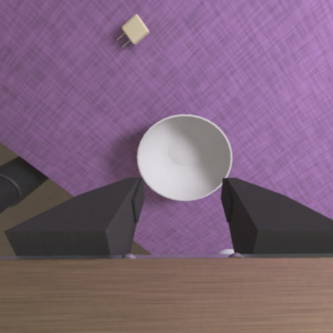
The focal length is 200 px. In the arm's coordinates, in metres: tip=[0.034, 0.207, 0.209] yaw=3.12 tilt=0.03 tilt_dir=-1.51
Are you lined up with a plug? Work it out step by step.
Plug: at (134, 30)
Spot straight below the gripper: (184, 104)
Gap right in the picture ≈ -0.082 m
Gap up in the picture ≈ 0.120 m
Picture right, in the arm's axes = (cos(yaw), sin(yaw)) = (cos(3.12), sin(3.12)) = (-1.000, 0.022)
Picture up, in the arm's axes = (-sin(yaw), cos(yaw)) = (-0.022, -1.000)
Move = gap right · picture right + gap up · picture up = -0.082 · (-1.000, 0.022) + 0.120 · (-0.022, -1.000) = (0.079, -0.122) m
New position = tip + move = (0.034, 0.207) + (0.079, -0.122) = (0.113, 0.085) m
Distance to move = √(0.079² + (-0.122)²) = 0.145 m
Lined up (within 0.02 m)? 0.145 ≥ 0.02, so no
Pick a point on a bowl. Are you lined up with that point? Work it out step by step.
Bowl: at (184, 157)
Spot straight below the gripper: (184, 104)
Gap right in the picture ≈ 0.002 m
Gap up in the picture ≈ -0.113 m
Picture right, in the arm's axes = (cos(yaw), sin(yaw)) = (cos(3.12), sin(3.12)) = (-1.000, 0.022)
Picture up, in the arm's axes = (-sin(yaw), cos(yaw)) = (-0.022, -1.000)
Move = gap right · picture right + gap up · picture up = 0.002 · (-1.000, 0.022) + (-0.113) · (-0.022, -1.000) = (0.000, 0.113) m
New position = tip + move = (0.034, 0.207) + (0.000, 0.113) = (0.034, 0.320) m
Distance to move = √(0.000² + 0.113²) = 0.113 m
Lined up (within 0.02 m)? 0.113 ≥ 0.02, so no
